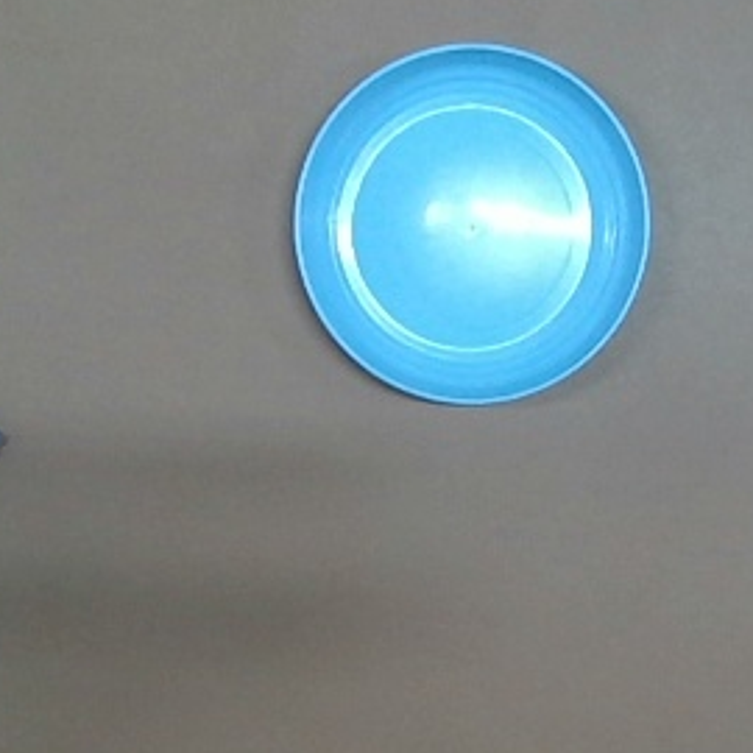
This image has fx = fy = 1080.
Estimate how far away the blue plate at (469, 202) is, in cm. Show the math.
Real span ≈ 19.7 cm
Edge pixels: (472, 46), (472, 402)
Span in the image = 402 - 46 = 356 px
Depth = focal length * real span / span in the image = 1080 * 19.7 / 356 = 59.8 cm
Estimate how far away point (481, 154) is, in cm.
61.3
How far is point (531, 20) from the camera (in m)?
0.61
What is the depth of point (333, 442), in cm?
63.7
